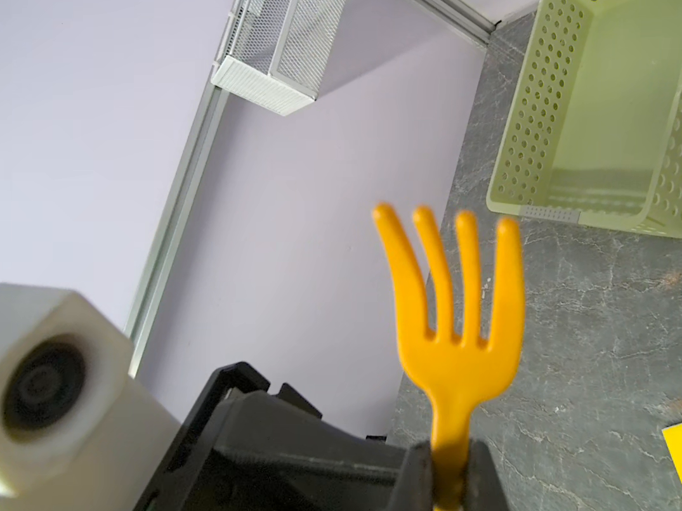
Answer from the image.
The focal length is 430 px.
the point at (224,36) z-depth: 24.6 inches
the point at (397,507) z distance from camera: 3.0 inches
nearest to cam (the point at (643,345)|the point at (306,313)): the point at (643,345)
the point at (639,167) observed depth: 14.7 inches
depth reading for the point at (195,46): 24.9 inches
